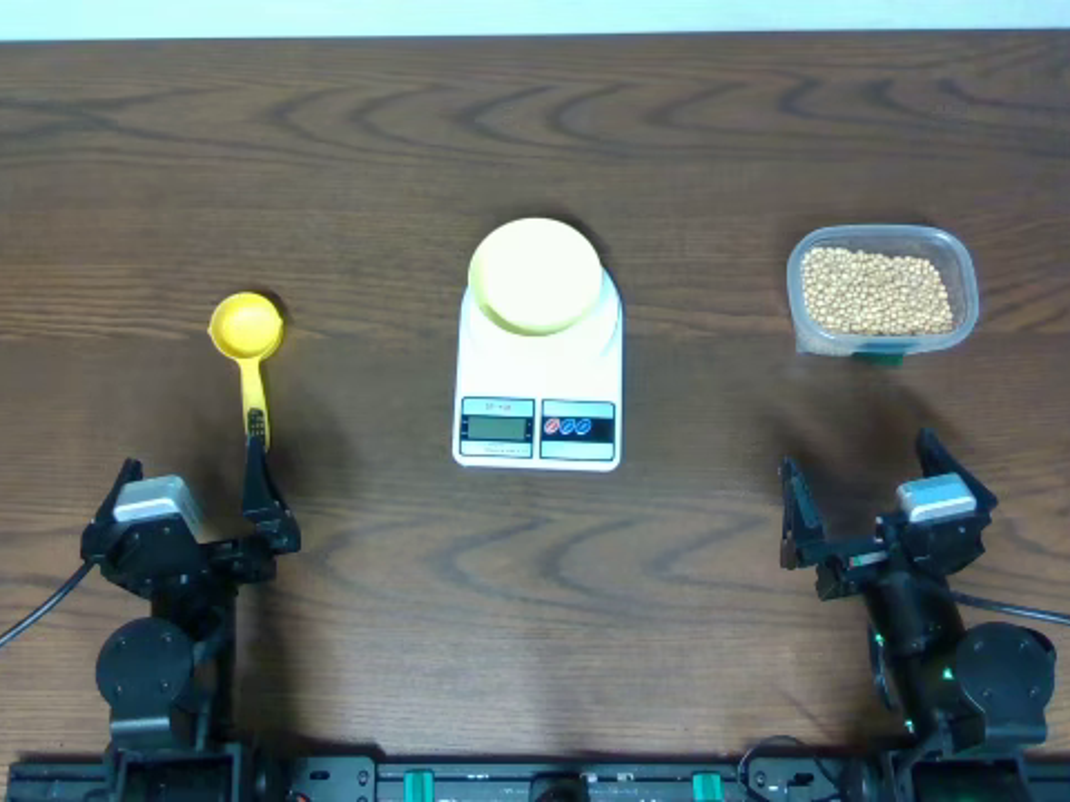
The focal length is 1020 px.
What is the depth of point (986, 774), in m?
0.635
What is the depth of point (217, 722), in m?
0.667
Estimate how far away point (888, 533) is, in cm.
68.8
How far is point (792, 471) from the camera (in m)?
0.736
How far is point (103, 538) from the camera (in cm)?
70.4
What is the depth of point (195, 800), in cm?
62.8
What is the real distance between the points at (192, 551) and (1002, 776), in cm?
54.2
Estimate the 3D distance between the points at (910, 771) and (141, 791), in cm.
48.2
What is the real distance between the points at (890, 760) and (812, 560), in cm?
13.7
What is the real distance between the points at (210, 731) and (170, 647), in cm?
10.6
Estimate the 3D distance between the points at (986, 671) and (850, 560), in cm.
11.8
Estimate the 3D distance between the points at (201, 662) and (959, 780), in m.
0.473
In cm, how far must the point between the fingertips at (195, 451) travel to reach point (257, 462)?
6.2
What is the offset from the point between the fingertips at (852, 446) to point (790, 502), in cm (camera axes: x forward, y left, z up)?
-0.4, 4.7, -4.1
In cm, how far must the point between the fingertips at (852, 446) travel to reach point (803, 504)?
7.2
